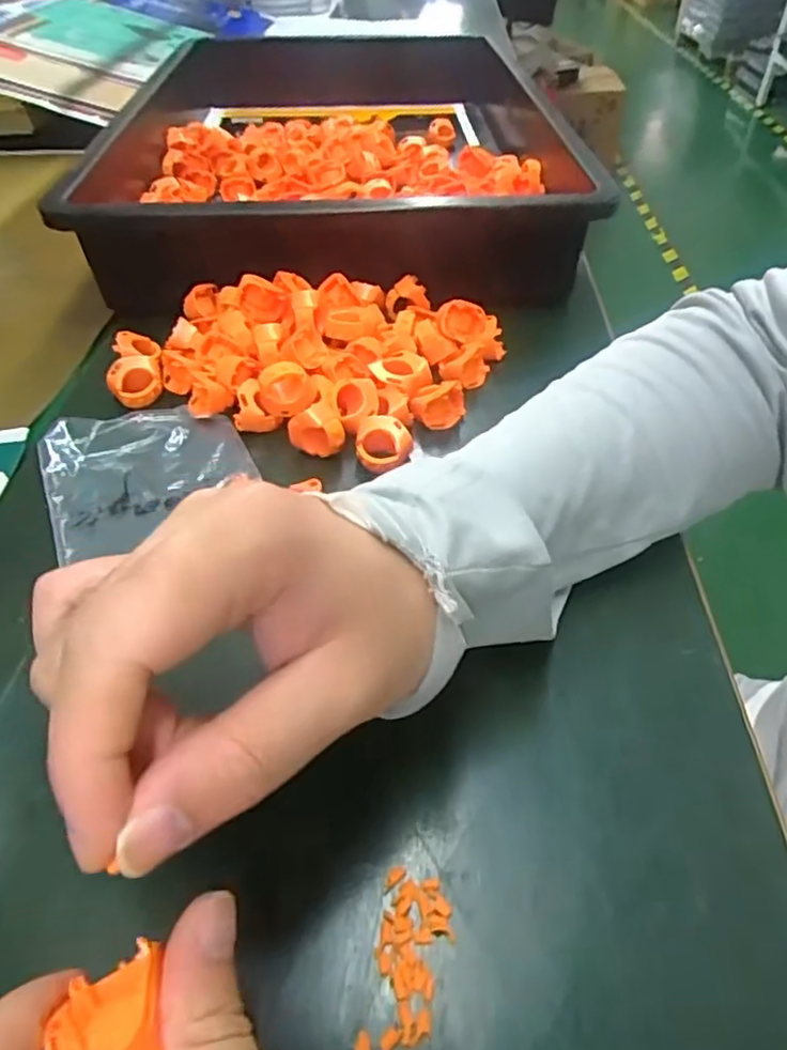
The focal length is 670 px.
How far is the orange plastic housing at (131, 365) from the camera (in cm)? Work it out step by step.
Edge pixels: (134, 332), (134, 409)
Physical size ≈ 4.6 cm
Apparent size = 409 - 332 = 77 px
Distance from the camera = focal length × physical size / apparent size = 670 × 4.6 / 77 = 40.0 cm
